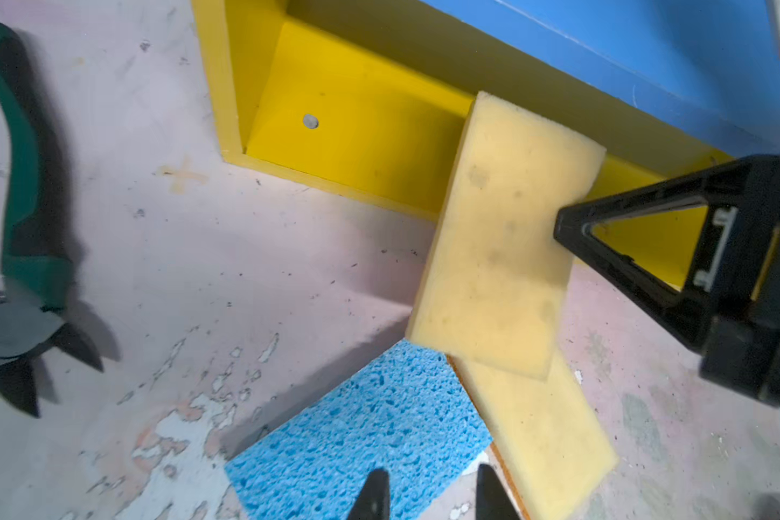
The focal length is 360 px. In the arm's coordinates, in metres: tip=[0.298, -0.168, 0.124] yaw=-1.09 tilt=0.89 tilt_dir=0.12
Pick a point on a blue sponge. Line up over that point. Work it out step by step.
Blue sponge: at (397, 418)
Where the gripper would land: (343, 450)
Gap right in the image: about 0.028 m
Gap up in the image: about 0.013 m
Image right, in the arm's axes = (cos(yaw), sin(yaw)) = (cos(-1.09), sin(-1.09)) = (0.462, -0.887)
Image up, in the arm's axes = (-sin(yaw), cos(yaw)) = (0.887, 0.462)
Move = gap right * image right + gap up * image up = 0.028 * (0.462, -0.887) + 0.013 * (0.887, 0.462) = (0.024, -0.019) m
New position = tip + move = (0.298, -0.168) + (0.024, -0.019) = (0.322, -0.187) m
Length of the move = sqrt(0.024^2 + (-0.019)^2) = 0.031 m
Lined up before moving (within 0.02 m)? 0.031 >= 0.02, so no
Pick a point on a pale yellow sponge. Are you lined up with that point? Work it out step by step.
Pale yellow sponge: at (494, 281)
Where the gripper would land: (343, 450)
Gap right in the image: about 0.049 m
Gap up in the image: about 0.068 m
Image right, in the arm's axes = (cos(yaw), sin(yaw)) = (cos(-1.09), sin(-1.09)) = (0.462, -0.887)
Image up, in the arm's axes = (-sin(yaw), cos(yaw)) = (0.887, 0.462)
Move = gap right * image right + gap up * image up = 0.049 * (0.462, -0.887) + 0.068 * (0.887, 0.462) = (0.083, -0.012) m
New position = tip + move = (0.298, -0.168) + (0.083, -0.012) = (0.381, -0.180) m
Length of the move = sqrt(0.083^2 + (-0.012)^2) = 0.084 m
Lined up (within 0.02 m)? 0.084 >= 0.02, so no
